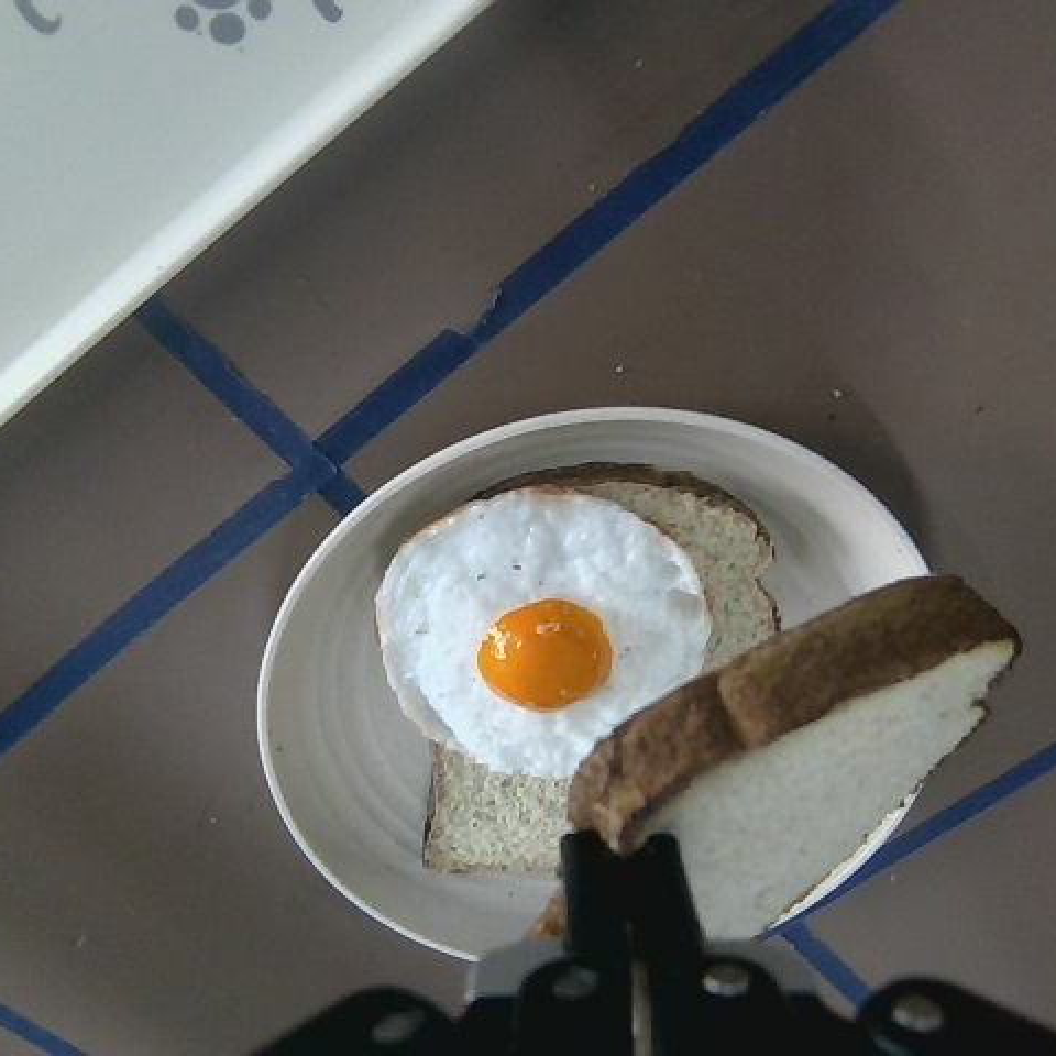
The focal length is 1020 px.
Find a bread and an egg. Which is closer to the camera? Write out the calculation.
Bread: at (804, 762), depth ≈ 16.9 cm
Egg: at (540, 641), depth ≈ 27.3 cm
Depths: 16.9 < 27.3
Closer to the camera: bread
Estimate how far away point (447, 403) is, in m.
0.28
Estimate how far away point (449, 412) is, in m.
0.28
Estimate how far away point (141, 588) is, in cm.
29.5
